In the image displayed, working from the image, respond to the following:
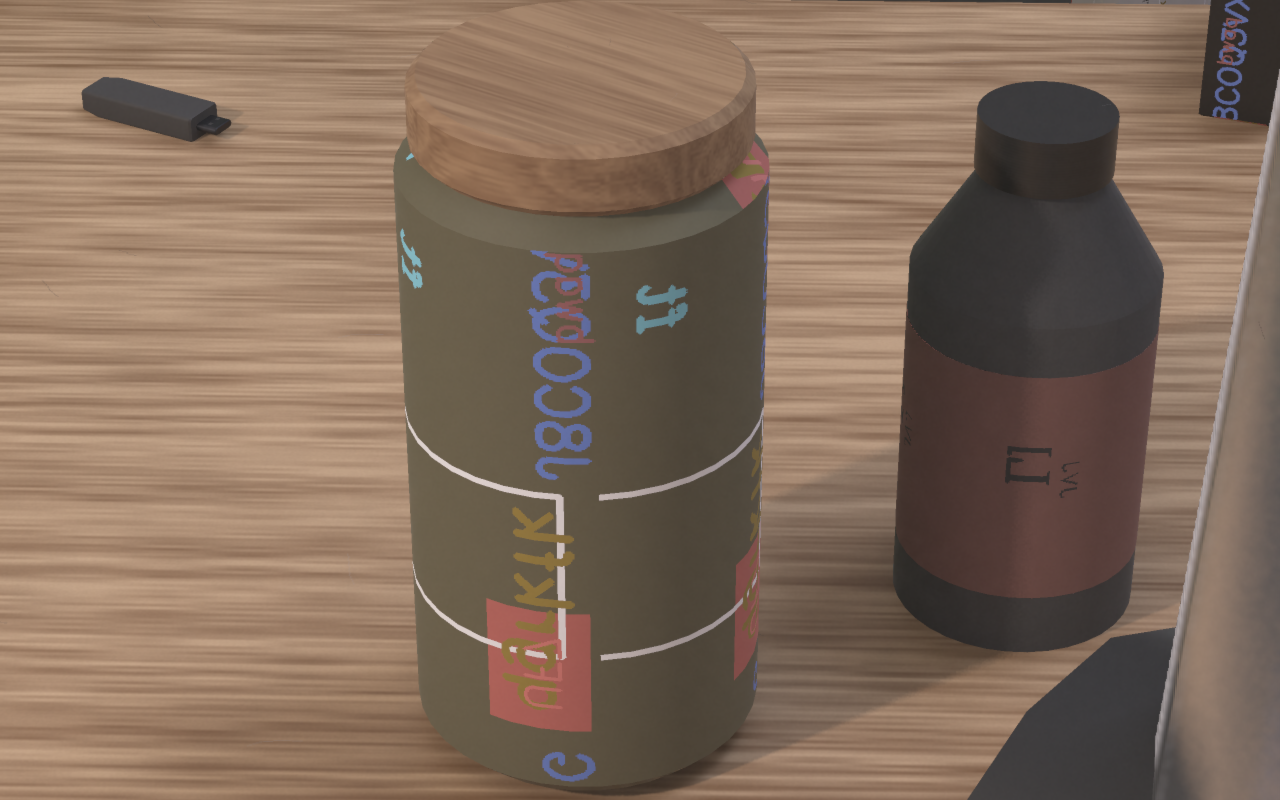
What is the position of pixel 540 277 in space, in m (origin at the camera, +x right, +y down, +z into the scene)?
(-0.019, -0.023, 0.562)

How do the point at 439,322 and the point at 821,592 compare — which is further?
the point at 821,592

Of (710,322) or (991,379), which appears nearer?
(710,322)

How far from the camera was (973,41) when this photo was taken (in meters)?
0.95

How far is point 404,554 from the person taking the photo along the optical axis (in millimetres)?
708

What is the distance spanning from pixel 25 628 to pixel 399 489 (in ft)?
0.33

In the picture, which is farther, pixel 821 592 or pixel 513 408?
pixel 821 592

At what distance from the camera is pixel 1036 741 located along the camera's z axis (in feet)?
1.20

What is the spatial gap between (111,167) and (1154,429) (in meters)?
0.32

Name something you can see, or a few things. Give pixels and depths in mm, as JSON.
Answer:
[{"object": "jar", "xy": [584, 388], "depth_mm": 574}, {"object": "bottle", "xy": [1027, 383], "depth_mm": 638}]

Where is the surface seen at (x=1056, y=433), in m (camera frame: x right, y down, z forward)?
(0.090, 0.007, 0.644)

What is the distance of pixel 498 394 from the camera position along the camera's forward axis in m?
0.58

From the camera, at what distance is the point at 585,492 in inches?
23.10

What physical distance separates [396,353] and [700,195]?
0.764ft

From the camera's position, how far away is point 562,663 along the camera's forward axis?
60.9 centimetres

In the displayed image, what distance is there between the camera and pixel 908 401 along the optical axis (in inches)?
26.18

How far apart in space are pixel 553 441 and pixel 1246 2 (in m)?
0.38

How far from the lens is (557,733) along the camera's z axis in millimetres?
619
